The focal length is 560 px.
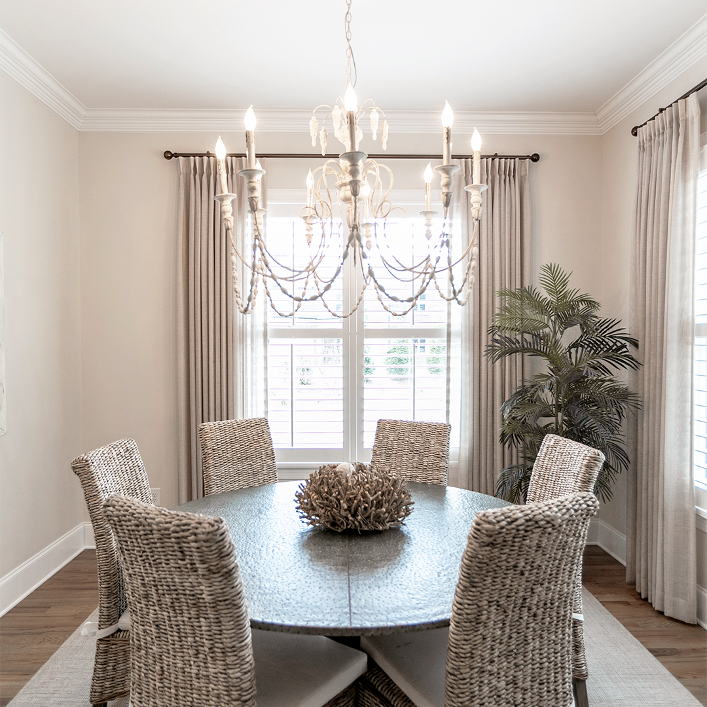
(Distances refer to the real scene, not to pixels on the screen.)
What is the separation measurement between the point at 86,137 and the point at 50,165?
0.48 meters

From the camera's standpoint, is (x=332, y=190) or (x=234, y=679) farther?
(x=332, y=190)

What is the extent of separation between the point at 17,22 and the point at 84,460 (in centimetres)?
216

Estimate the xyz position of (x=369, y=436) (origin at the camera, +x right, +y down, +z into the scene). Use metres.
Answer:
(0.11, 0.57, 3.87)

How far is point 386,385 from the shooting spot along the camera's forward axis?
386cm

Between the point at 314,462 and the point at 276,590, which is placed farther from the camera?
the point at 314,462

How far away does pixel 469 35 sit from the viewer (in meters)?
2.75

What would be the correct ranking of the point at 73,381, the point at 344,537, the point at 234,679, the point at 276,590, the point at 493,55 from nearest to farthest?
the point at 234,679, the point at 276,590, the point at 344,537, the point at 493,55, the point at 73,381

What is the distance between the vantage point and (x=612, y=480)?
10.8ft

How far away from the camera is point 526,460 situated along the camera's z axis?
363 cm

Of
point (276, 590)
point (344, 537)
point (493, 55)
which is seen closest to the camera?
point (276, 590)

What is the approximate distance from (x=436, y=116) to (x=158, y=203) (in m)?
1.94

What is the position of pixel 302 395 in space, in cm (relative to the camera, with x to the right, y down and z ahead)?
(-35, 29, 385)

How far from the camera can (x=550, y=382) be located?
312cm

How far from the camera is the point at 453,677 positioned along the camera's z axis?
1.29 m

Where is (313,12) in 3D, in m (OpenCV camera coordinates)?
(-0.18, -1.54, 2.54)

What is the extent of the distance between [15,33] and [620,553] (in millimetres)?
4436

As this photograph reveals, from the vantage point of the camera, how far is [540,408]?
315 cm

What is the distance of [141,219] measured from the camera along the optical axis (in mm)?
3775

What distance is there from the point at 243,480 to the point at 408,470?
847 millimetres

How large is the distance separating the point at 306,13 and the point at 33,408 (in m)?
2.55

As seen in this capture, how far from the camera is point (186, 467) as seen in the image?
371 centimetres

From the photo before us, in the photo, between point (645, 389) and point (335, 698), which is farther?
point (645, 389)
